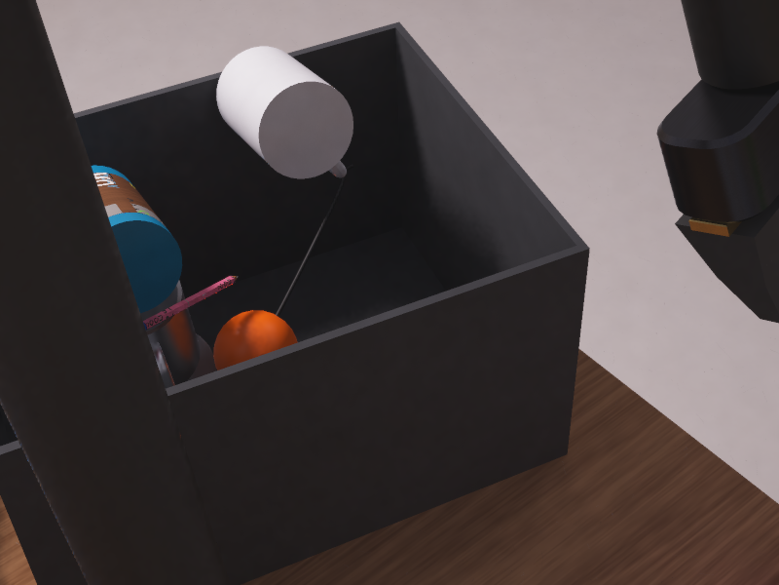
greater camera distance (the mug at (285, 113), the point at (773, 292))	The mug at (285, 113)
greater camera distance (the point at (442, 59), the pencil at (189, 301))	The point at (442, 59)
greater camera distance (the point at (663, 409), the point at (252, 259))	The point at (663, 409)
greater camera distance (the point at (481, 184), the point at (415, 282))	The point at (415, 282)
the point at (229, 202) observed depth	42.5 inches
